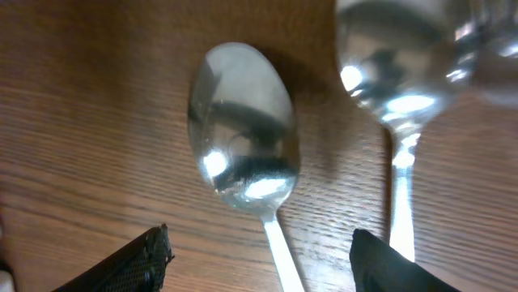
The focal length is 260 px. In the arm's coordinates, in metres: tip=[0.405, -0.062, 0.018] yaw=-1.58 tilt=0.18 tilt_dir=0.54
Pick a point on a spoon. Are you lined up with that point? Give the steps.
Spoon: pixel (407, 39)
Spot straight below the gripper: (262, 204)
Error right in the picture ≈ 0.051 m
Error up in the picture ≈ 0.070 m
Picture right, in the arm's axes = (cos(yaw), sin(yaw)) = (cos(-1.58), sin(-1.58)) = (-0.009, -1.000)
Picture up, in the arm's axes = (-sin(yaw), cos(yaw)) = (1.000, -0.009)
Move = error right × picture right + error up × picture up = 0.051 × (-0.009, -1.000) + 0.070 × (1.000, -0.009) = (0.070, -0.052) m
Goal = tip + move = (0.405, -0.062) + (0.070, -0.052) = (0.475, -0.114) m
Distance to move = √(0.070² + (-0.052)²) = 0.087 m
Lined up (within 0.02 m)? 0.087 ≥ 0.02, so no
